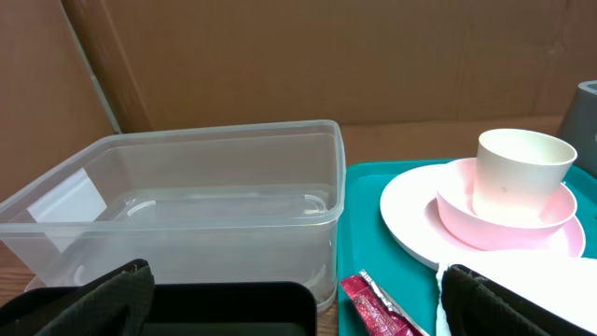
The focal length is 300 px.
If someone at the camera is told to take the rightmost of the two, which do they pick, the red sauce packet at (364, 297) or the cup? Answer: the cup
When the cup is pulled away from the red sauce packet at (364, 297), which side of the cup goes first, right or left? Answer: right
